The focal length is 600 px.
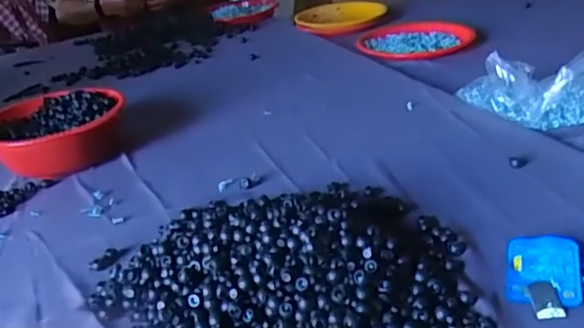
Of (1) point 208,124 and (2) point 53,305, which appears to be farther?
(1) point 208,124

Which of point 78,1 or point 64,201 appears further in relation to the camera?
point 78,1

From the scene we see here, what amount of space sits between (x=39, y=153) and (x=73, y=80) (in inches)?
22.88

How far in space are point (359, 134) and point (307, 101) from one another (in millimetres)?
172

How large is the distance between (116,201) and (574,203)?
0.593m

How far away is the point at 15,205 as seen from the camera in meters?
0.874

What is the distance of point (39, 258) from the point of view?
72.9 cm

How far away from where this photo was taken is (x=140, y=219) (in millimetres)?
777

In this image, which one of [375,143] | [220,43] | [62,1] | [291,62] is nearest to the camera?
[375,143]

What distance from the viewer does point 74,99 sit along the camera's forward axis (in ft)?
3.330

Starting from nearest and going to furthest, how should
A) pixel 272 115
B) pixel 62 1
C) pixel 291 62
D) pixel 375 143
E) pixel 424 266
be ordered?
pixel 424 266 < pixel 375 143 < pixel 272 115 < pixel 291 62 < pixel 62 1

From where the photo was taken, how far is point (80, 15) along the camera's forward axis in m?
1.943

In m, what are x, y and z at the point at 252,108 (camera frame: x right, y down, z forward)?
(-0.072, -0.103, 1.100)

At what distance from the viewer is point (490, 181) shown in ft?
2.458

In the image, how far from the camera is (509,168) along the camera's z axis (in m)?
0.765

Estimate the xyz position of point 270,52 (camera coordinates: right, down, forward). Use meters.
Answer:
(-0.050, -0.262, 1.402)

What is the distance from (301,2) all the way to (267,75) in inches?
68.41

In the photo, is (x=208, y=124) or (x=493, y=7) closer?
(x=208, y=124)

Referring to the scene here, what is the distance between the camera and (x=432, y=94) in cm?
102.2

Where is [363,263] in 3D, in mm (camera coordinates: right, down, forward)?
(68, 94, 565)

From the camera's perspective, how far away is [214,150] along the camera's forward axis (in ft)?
3.181

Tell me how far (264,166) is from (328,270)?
335 millimetres

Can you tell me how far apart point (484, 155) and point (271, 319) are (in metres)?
0.412
